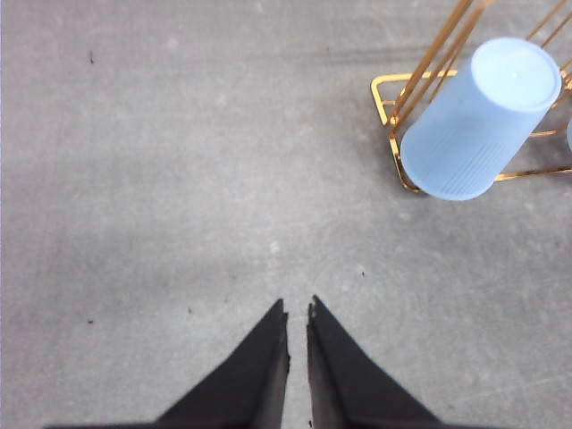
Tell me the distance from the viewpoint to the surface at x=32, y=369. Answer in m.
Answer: 0.294
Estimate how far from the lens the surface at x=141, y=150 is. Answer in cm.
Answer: 36.8
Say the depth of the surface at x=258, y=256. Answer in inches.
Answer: 13.7
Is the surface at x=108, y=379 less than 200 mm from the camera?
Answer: no
